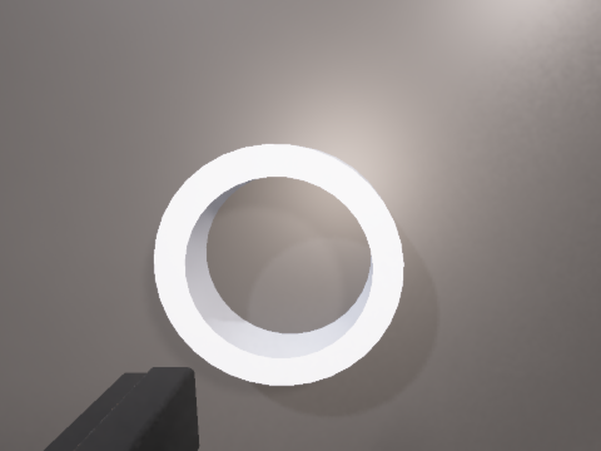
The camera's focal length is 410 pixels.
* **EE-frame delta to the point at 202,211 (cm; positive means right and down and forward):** [-7.3, -3.7, +7.3]
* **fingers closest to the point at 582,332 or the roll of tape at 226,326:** roll of tape
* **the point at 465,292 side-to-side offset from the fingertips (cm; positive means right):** +3.9
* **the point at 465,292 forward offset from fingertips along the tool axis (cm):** 9.7
